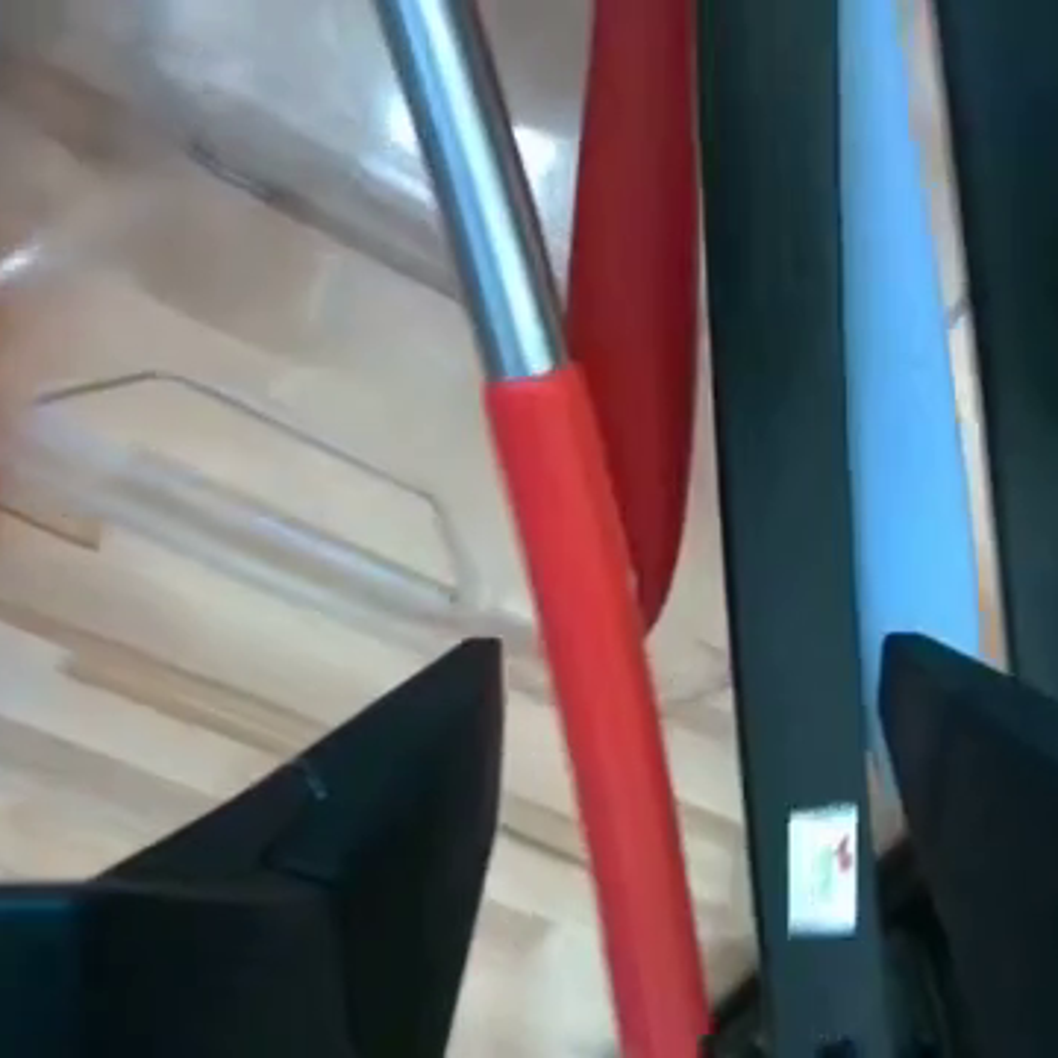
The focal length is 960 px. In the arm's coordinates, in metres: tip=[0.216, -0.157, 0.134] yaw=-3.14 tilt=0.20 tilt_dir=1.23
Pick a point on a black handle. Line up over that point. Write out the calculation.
Black handle: at (759, 442)
Spot straight below the gripper: (711, 529)
Offset right in the image ≈ 0.006 m
Offset up in the image ≈ 0.013 m
Image right, in the arm's axes = (cos(yaw), sin(yaw)) = (cos(-3.14), sin(-3.14)) = (-1.000, -0.002)
Image up, in the arm's axes = (-sin(yaw), cos(yaw)) = (0.002, -1.000)
Move = offset right × image right + offset up × image up = 0.006 × (-1.000, -0.002) + 0.013 × (0.002, -1.000) = (-0.006, -0.013) m
Target = tip + move = (0.216, -0.157) + (-0.006, -0.013) = (0.210, -0.170) m
Distance to move = √((-0.006)² + (-0.013)²) = 0.014 m
Lined up before the move (within 0.02 m)? 0.014 < 0.02, so yes
